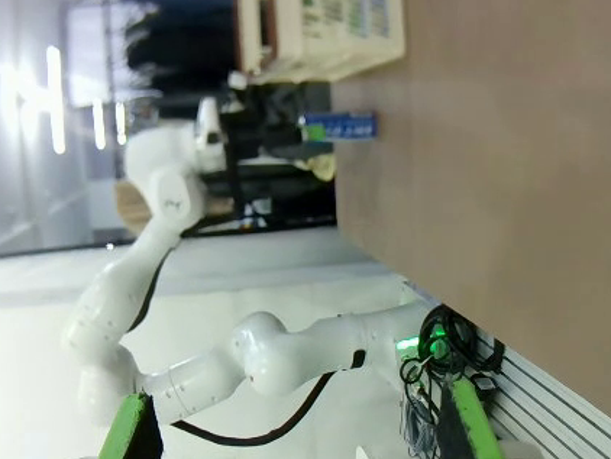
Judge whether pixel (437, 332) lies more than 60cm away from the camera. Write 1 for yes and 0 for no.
1
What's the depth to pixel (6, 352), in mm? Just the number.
1502
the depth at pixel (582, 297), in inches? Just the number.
17.4
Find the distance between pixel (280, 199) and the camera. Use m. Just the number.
1.695
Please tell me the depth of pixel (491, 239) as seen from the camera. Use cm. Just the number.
58.9
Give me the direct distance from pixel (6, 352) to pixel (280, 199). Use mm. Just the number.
1038
